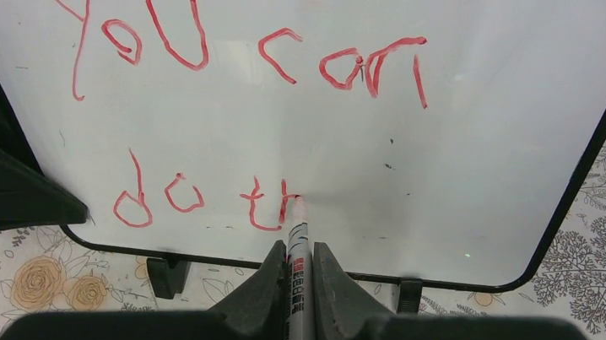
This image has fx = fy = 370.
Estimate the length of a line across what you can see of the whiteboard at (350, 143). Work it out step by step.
Actual span ≈ 29.0 cm
Endpoints: (29, 143), (587, 143)
Apparent span = 587 − 29 = 558 px
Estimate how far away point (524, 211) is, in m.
0.191
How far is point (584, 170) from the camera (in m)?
0.174
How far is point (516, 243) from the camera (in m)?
0.203
